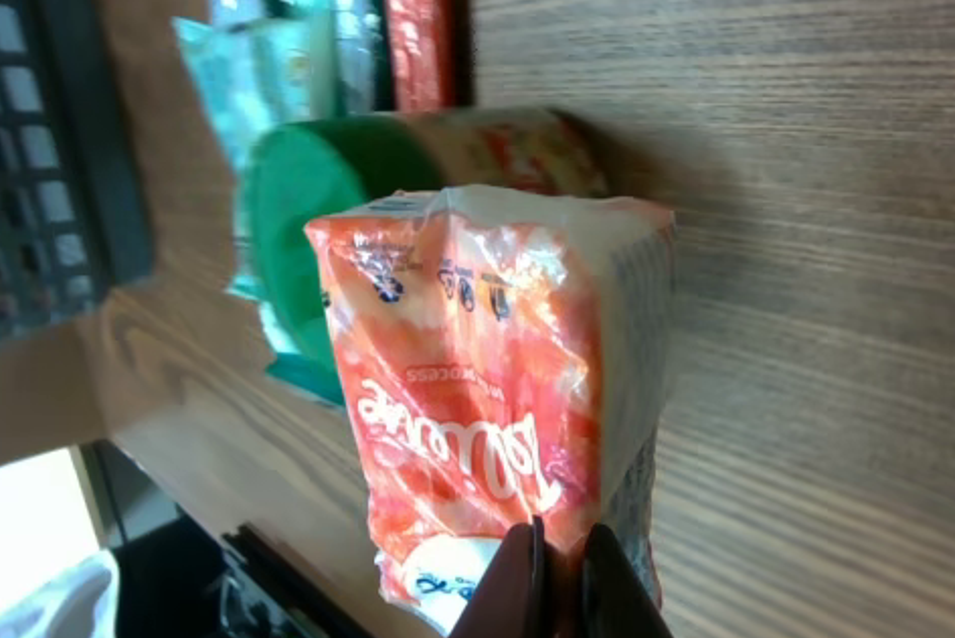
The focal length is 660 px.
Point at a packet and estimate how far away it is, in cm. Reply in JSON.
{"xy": [498, 286], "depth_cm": 8.6}
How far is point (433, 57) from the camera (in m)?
0.220
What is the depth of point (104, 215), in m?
0.464
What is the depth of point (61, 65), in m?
0.430
